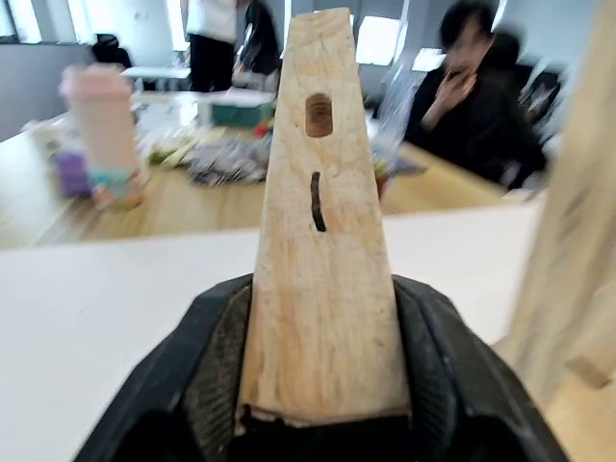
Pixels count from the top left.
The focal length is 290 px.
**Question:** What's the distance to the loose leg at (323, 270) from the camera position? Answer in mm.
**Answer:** Around 88 mm

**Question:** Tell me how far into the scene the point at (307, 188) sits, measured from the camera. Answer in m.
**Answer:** Around 0.102 m

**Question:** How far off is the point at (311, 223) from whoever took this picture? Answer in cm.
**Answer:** Around 9.5 cm

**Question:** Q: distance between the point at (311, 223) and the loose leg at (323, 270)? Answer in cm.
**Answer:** Around 1.7 cm

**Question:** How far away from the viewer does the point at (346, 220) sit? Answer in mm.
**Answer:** Around 95 mm

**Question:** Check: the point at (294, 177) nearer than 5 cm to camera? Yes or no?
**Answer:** No

